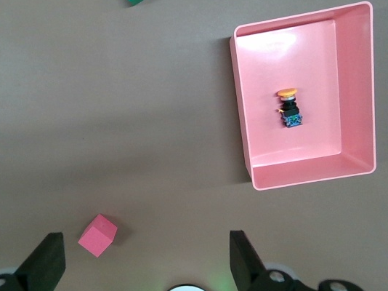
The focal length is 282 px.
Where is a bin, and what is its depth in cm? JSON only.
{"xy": [241, 103], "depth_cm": 57.8}
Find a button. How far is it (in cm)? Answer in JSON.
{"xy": [287, 107], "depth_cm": 59.7}
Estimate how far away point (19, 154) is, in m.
0.675
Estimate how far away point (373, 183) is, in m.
0.650
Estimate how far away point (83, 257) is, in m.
0.732
